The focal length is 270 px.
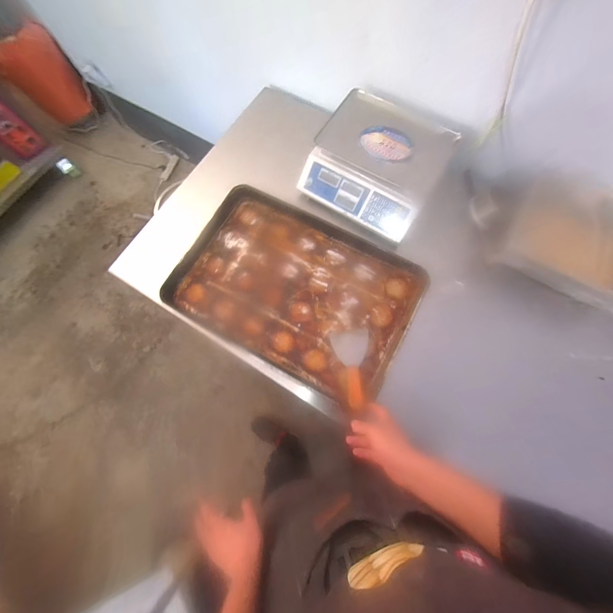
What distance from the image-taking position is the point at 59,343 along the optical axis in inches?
63.98

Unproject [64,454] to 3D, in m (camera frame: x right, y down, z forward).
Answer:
(-1.288, 0.789, 1.446)

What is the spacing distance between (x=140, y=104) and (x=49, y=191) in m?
1.026

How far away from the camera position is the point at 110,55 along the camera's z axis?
146.5 cm

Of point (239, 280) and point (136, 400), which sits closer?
point (239, 280)

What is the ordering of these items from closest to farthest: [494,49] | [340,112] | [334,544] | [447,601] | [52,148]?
1. [447,601]
2. [334,544]
3. [494,49]
4. [340,112]
5. [52,148]

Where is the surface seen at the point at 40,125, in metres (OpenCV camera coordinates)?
(-1.686, -1.146, 1.727)

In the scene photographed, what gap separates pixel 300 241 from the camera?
0.775 m

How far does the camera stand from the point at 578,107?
57.5 cm

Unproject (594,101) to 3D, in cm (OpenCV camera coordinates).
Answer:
(57.5, -40.9, 54.4)

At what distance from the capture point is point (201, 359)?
5.037 ft

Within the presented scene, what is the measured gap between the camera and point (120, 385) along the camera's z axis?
5.160 feet

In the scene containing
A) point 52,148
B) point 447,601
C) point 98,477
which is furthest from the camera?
point 52,148

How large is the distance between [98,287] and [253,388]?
1214mm

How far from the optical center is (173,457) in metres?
1.444

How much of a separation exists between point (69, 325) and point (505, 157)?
2.269 meters

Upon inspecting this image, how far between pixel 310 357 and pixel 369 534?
0.373 metres

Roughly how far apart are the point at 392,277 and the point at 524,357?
17.15 inches

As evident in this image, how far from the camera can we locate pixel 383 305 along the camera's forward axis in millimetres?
722

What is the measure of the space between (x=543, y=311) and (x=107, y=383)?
2012 millimetres

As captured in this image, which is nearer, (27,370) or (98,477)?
(98,477)

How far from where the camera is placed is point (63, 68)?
1715mm

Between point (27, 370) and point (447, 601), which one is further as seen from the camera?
point (27, 370)
